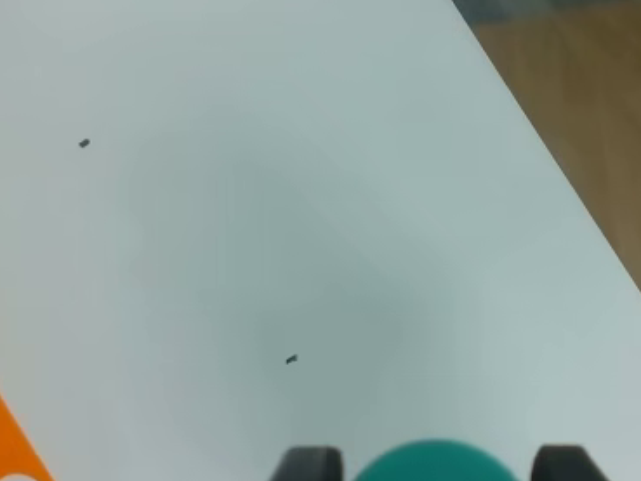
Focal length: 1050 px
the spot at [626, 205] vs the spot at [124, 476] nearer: the spot at [124, 476]
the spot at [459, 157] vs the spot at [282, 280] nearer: the spot at [282, 280]
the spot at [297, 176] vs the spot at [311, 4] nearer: the spot at [297, 176]
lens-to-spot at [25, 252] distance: 15 inches
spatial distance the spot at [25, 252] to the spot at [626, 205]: 85 inches
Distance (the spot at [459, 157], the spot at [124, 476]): 12 inches
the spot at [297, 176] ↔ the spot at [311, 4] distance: 5 inches
